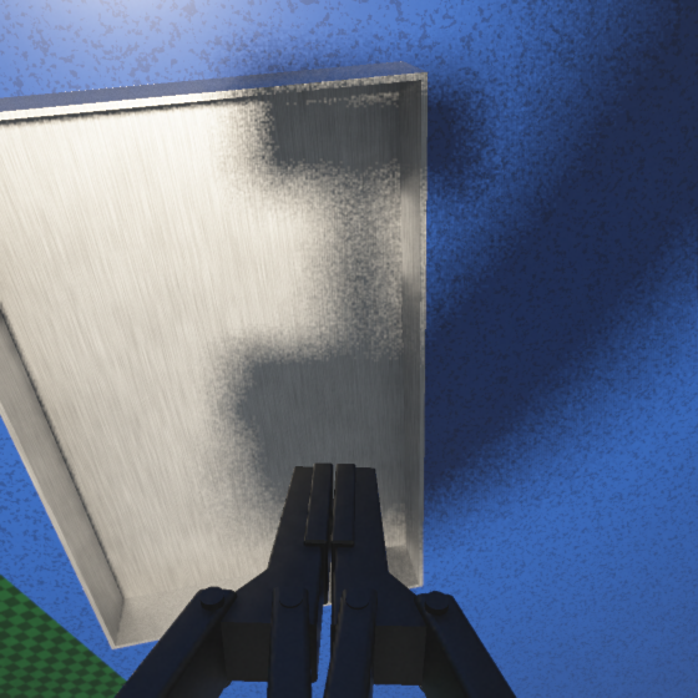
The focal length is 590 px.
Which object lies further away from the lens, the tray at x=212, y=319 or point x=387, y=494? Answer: Point x=387, y=494.
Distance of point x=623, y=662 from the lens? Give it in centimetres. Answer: 49.3 centimetres.
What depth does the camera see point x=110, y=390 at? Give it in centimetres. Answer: 26.7 centimetres.
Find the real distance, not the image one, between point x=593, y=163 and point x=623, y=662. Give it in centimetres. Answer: 43.2 centimetres.
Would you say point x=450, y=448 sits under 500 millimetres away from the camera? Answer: Yes.
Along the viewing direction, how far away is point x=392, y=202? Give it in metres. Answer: 0.246 metres.
